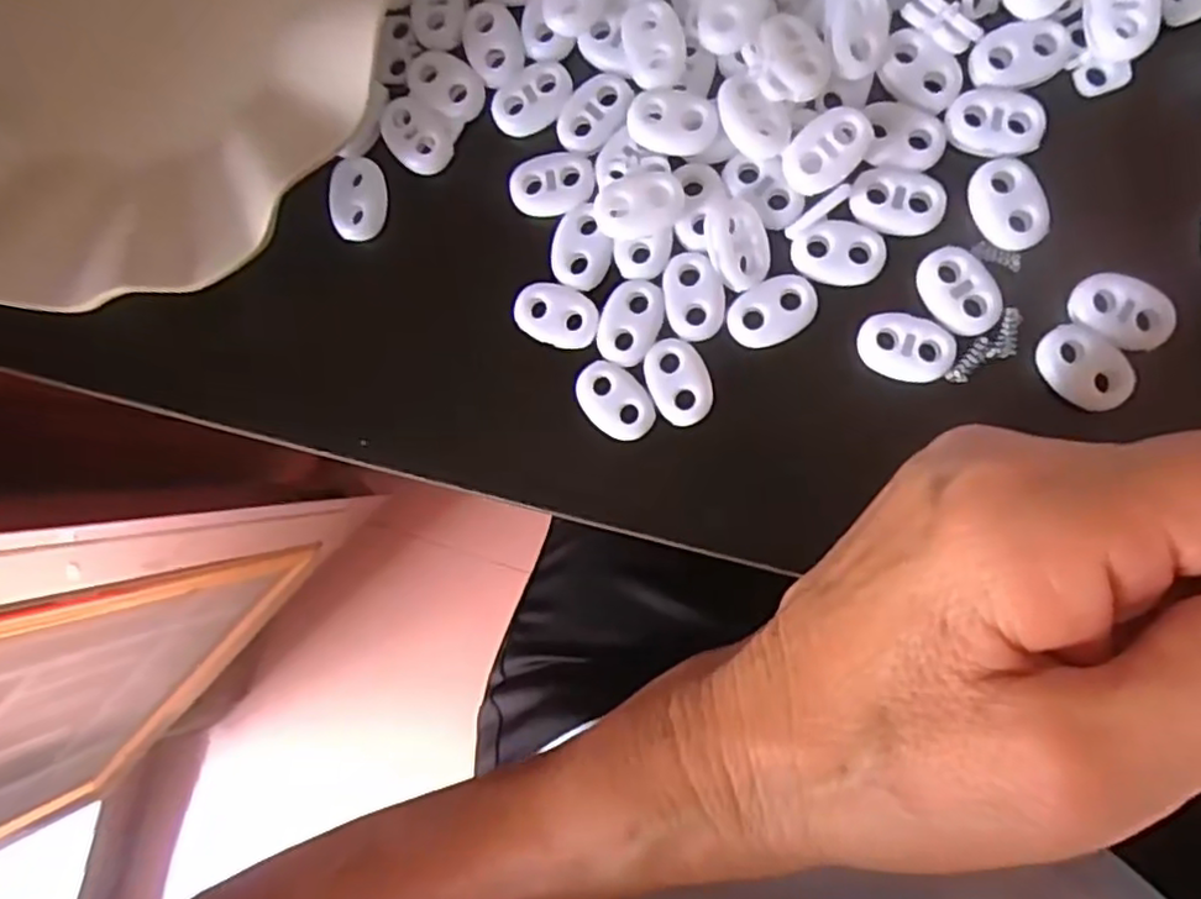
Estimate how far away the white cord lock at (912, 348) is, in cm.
19.0
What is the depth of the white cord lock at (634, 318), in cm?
20.2
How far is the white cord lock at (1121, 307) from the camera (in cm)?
18.2
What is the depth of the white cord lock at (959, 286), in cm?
18.9
